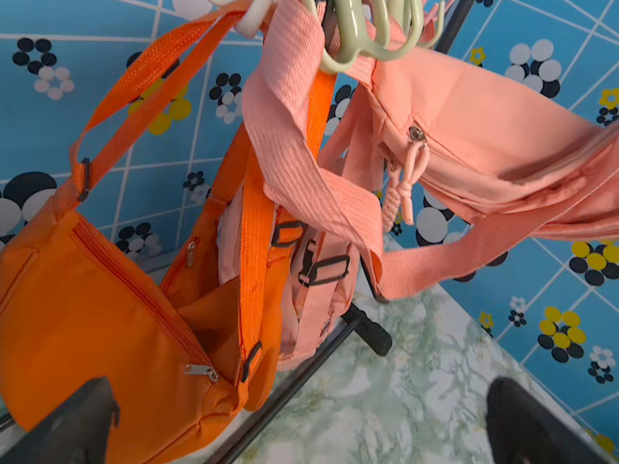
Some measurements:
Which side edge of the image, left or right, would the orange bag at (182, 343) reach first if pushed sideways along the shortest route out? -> Left.
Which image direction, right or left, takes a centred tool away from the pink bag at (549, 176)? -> Left.
